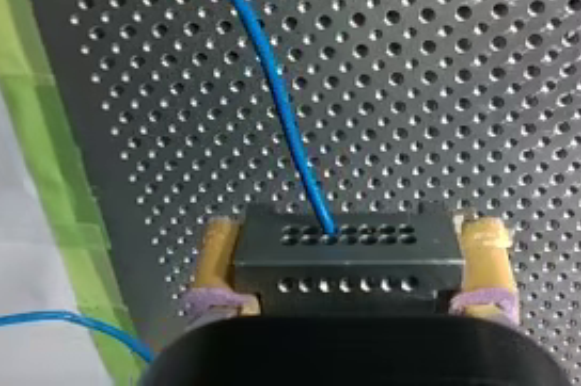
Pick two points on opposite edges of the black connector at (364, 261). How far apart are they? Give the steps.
Physical size ≈ 4.0 cm
Opposite edges: (233, 261), (460, 261)
Size in the image = 460 − 233 = 227 px
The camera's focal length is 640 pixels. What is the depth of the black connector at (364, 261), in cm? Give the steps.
Depth = focal length × physical size / size in the image = 640 × 4.0 / 227 = 11.3 cm
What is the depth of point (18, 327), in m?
0.574
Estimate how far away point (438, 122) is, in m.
0.407
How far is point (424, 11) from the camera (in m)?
0.371
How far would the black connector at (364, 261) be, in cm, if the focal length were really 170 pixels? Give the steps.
Depth = focal length × physical size / size in the image = 170 × 4.0 / 227 = 3.0 cm
